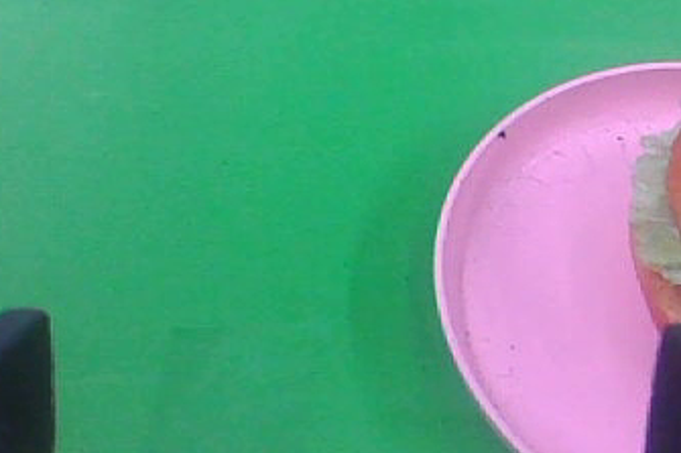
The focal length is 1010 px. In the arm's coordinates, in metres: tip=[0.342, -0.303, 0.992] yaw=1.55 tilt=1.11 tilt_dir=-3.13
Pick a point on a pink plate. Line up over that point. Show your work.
Pink plate: pixel (545, 281)
Where the gripper would land: below the picture
Error right in the picture ~ 0.067 m
Error up in the picture ~ 0.164 m
Picture right, in the arm's axes = (cos(yaw), sin(yaw)) = (cos(1.55), sin(1.55)) = (0.021, 1.000)
Picture up, in the arm's axes = (-sin(yaw), cos(yaw)) = (-1.000, 0.021)
Move = error right * picture right + error up * picture up = 0.067 * (0.021, 1.000) + 0.164 * (-1.000, 0.021) = (-0.163, 0.070) m
New position = tip + move = (0.342, -0.303) + (-0.163, 0.070) = (0.179, -0.233) m
Length of the move = sqrt((-0.163)**2 + 0.070**2) = 0.177 m
Lined up already (within 0.02 m)? 0.177 >= 0.02, so no
